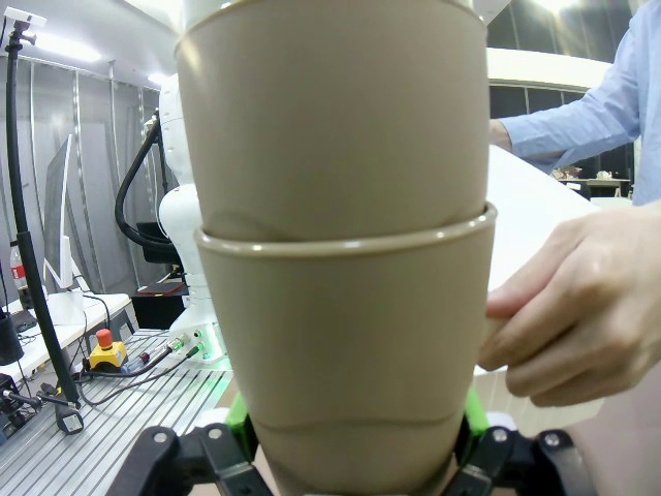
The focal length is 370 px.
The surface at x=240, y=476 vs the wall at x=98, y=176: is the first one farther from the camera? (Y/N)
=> N
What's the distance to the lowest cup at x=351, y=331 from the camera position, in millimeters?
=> 66
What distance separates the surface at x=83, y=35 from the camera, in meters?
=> 2.421
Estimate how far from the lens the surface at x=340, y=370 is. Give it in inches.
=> 2.7
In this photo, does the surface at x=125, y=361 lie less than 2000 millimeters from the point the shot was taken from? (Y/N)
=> Y
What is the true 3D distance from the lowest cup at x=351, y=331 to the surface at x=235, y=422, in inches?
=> 2.2
